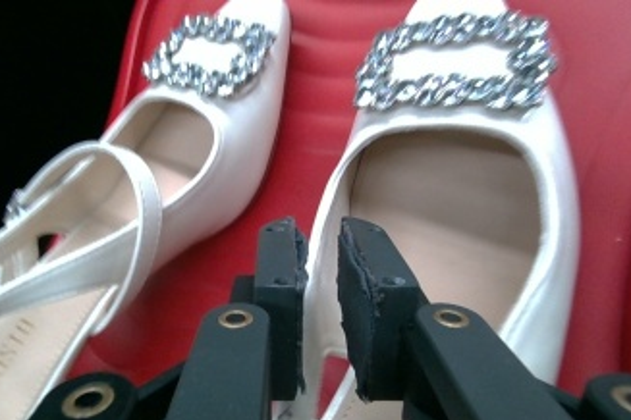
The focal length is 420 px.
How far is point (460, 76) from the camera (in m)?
0.133
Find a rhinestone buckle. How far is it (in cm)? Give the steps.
Location: (512, 91)
Edge pixels: (365, 60), (556, 60)
Apparent size = 556 - 365 = 191 px
True size: about 5.8 cm
Depth = focal length * true size / apparent size = 420 * 5.8 / 191 = 12.8 cm
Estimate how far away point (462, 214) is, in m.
0.154
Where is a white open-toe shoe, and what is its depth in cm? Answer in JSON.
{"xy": [454, 174], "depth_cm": 15.5}
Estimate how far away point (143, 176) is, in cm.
14.7
